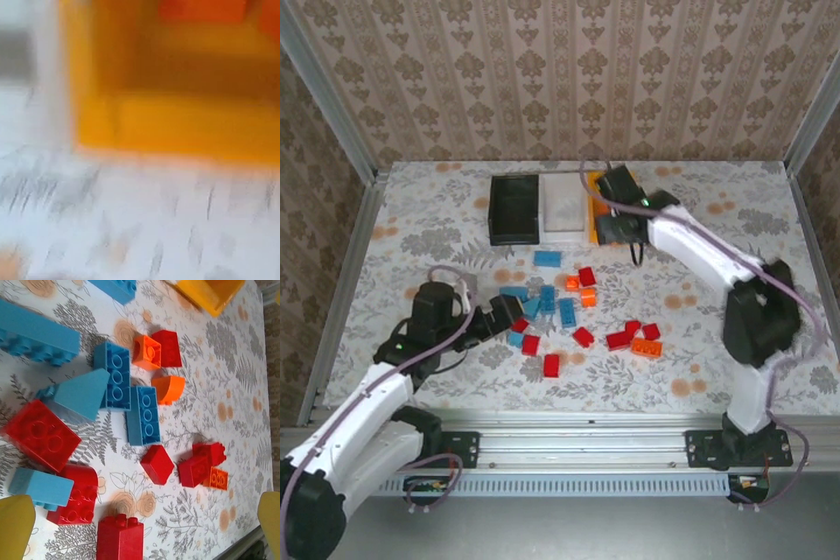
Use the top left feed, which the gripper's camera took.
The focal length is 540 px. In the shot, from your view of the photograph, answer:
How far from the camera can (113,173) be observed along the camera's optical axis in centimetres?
24.2

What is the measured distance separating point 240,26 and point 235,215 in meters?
0.086

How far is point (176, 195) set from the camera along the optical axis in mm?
237

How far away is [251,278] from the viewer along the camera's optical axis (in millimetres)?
225

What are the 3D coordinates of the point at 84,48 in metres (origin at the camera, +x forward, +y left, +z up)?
(0.182, 0.017, 0.029)

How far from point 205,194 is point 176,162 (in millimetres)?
19

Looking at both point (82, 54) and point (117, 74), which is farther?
point (117, 74)

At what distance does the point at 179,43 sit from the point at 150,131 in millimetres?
62

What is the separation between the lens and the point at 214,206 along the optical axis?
234mm

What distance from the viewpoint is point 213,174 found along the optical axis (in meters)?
0.237

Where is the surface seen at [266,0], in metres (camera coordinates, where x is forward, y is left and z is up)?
(0.220, -0.053, 0.057)

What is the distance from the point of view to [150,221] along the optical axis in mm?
236

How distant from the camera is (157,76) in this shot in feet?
0.806

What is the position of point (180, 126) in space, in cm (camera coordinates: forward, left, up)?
(19.9, -1.5, 0.5)

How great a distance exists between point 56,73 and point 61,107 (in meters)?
0.015

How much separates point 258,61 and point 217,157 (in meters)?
0.061

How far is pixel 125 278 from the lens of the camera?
23.2 centimetres

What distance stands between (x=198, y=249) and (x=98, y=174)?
0.180ft

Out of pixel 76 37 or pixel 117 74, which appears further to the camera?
pixel 117 74

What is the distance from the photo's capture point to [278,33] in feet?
0.764
